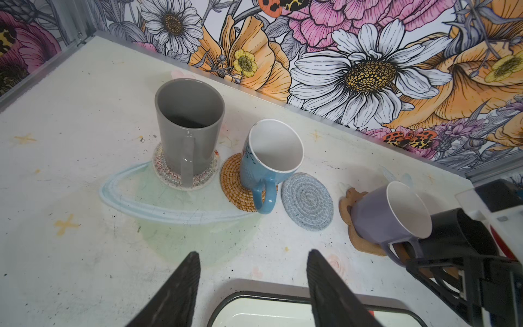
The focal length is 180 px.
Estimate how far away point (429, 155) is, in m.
0.606
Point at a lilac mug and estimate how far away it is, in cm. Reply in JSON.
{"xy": [390, 218], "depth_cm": 28.8}
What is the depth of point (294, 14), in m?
0.353
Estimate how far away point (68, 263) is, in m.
0.209
